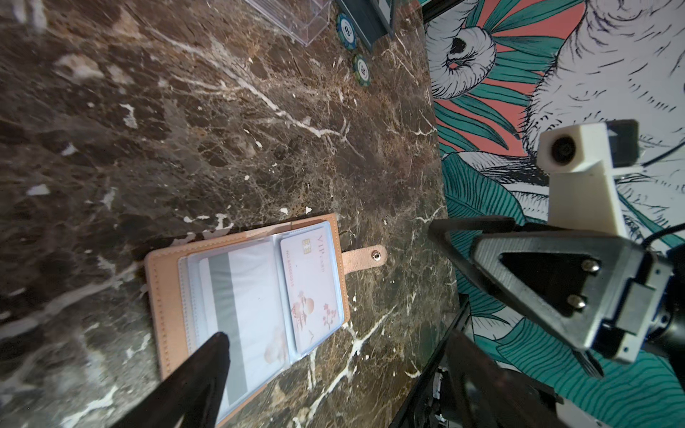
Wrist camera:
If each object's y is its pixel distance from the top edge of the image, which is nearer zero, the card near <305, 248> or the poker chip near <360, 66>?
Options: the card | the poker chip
the poker chip
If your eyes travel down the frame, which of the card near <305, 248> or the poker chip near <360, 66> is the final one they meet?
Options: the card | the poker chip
the card
